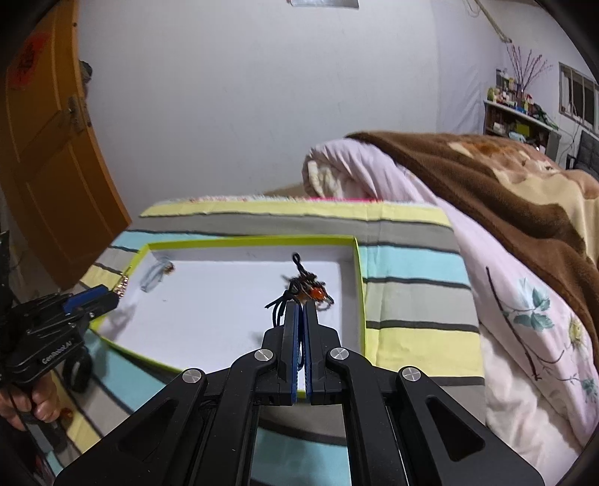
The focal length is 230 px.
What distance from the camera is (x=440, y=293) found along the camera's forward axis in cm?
19.3

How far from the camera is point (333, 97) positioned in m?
1.06

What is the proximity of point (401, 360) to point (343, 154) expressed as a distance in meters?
0.49

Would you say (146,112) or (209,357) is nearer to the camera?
(209,357)

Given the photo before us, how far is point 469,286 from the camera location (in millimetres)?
195

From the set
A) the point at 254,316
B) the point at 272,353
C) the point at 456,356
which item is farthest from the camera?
the point at 254,316

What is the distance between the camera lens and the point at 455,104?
1.19m

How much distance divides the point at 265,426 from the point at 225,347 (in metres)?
0.08

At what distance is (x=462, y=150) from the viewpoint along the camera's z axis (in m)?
0.48

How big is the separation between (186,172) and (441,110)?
1.79 m

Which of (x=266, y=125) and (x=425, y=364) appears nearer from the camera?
(x=425, y=364)

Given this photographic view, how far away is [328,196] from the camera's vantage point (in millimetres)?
560

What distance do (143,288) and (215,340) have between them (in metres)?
0.15

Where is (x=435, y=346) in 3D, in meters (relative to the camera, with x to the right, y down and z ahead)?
(0.115, 0.079, 0.155)

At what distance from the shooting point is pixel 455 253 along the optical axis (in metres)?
0.23

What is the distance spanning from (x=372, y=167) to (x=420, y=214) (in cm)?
21.0

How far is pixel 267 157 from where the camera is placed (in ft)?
3.98

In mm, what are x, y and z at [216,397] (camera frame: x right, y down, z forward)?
(-27, 49, 62)

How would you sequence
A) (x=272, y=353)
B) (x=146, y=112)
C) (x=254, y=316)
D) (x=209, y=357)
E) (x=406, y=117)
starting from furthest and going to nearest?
(x=406, y=117)
(x=146, y=112)
(x=254, y=316)
(x=209, y=357)
(x=272, y=353)

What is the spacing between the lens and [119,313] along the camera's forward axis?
0.22 metres

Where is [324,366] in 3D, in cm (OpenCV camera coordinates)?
(1.0, 4.2, 7.6)

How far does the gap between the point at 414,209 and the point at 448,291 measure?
148 millimetres
